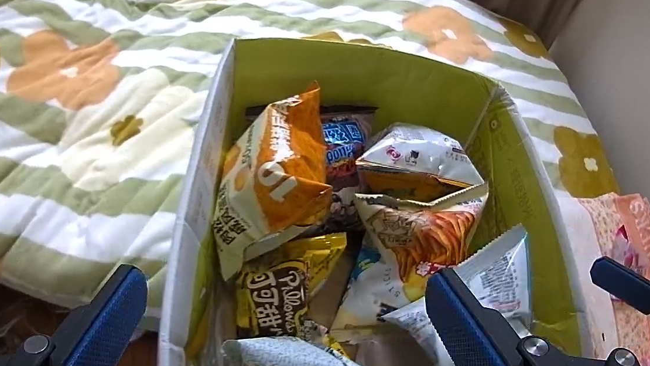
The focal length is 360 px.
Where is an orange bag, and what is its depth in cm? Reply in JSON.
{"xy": [282, 164], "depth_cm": 19.8}
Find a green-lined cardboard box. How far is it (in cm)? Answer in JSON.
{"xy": [364, 64], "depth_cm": 28.9}
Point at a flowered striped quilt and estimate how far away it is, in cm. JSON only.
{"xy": [13, 94], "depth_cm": 51.7}
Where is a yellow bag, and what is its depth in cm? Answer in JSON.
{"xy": [282, 293], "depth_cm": 22.0}
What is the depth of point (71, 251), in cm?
42.9
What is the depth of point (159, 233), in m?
0.46
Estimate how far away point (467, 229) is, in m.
0.23
